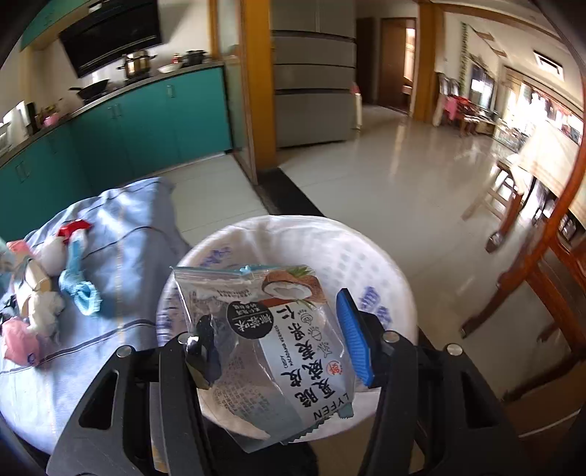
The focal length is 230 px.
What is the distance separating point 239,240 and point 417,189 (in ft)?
4.675

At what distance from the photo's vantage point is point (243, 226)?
1.022ft

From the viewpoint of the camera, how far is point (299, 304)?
0.097 meters

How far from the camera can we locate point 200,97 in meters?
1.336

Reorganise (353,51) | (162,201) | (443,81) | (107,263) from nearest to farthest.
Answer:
(107,263) → (162,201) → (353,51) → (443,81)

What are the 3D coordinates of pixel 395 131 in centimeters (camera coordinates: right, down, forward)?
(130.0, -130.5, 235.5)

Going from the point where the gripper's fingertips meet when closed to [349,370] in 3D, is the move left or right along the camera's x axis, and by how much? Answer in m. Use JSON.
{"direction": "right", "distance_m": 0.024}

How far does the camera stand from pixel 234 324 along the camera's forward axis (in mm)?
87

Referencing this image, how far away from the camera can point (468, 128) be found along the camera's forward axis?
2694 millimetres

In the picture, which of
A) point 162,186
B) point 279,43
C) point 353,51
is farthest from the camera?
point 353,51

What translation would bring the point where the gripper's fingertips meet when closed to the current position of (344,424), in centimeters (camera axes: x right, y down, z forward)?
(4.2, 11.3, 0.1)

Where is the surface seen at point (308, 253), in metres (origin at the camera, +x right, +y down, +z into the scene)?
(0.028, 0.024, 0.345)

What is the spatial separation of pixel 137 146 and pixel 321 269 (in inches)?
68.16

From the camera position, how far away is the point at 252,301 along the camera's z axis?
97 millimetres

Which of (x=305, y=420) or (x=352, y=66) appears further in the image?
(x=352, y=66)

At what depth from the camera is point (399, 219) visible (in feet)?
3.602

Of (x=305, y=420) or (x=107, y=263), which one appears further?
(x=107, y=263)

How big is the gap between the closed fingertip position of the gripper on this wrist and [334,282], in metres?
0.235

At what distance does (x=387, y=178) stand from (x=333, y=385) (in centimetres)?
156.7

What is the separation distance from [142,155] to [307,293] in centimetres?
185.9

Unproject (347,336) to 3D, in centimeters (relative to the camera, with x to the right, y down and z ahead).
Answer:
(2.5, 4.4, 9.0)

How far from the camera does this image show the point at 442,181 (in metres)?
1.438

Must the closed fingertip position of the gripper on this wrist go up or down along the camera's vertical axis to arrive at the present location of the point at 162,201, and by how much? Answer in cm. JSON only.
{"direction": "up", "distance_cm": 10.6}

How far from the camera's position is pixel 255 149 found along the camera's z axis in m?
1.323

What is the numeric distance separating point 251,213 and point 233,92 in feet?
2.857

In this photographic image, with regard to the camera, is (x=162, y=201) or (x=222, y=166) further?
(x=222, y=166)

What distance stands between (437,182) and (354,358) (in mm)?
1790
